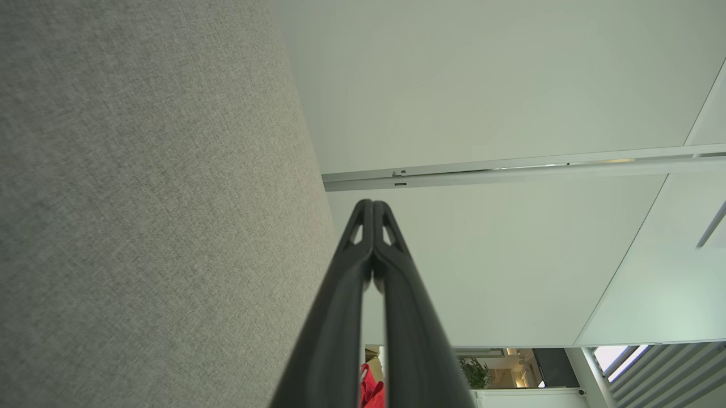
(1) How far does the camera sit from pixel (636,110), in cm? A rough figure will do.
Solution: Around 53 cm.
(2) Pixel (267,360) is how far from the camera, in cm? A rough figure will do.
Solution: Around 22 cm.
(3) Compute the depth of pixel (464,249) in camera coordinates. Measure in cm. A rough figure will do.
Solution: Around 81 cm.
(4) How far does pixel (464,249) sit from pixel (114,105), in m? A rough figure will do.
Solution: Around 0.83 m.
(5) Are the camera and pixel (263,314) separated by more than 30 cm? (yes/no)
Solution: No.
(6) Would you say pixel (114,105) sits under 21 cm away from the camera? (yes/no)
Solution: Yes.
